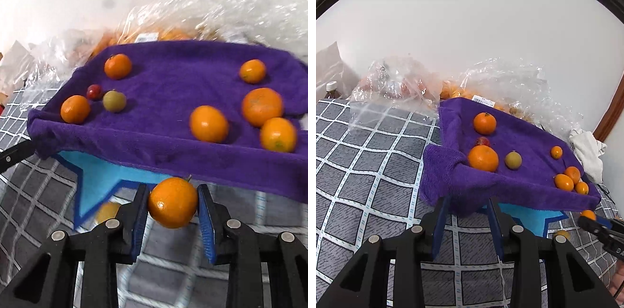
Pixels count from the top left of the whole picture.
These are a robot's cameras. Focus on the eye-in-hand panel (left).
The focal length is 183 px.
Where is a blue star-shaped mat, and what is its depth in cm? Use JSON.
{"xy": [98, 178], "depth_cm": 16.4}
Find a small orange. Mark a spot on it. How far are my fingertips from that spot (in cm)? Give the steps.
Where the fingertips would meet: pixel (174, 193), depth ~ 12.9 cm
Small orange: pixel (172, 208), depth ~ 9.8 cm
Forward = object depth - fingertip depth = 9.8 - 12.9 = -3.1 cm
Right of the fingertips ~ -0.1 cm
Down from the fingertips ~ 0.0 cm
Straight-line distance = sqrt(forward**2 + right**2 + down**2) = sqrt((-3.1)**2 + (-0.1)**2 + 0.0**2) = 3.1 cm
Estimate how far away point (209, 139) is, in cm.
15.0
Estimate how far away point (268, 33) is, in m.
0.27
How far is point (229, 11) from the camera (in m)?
0.27
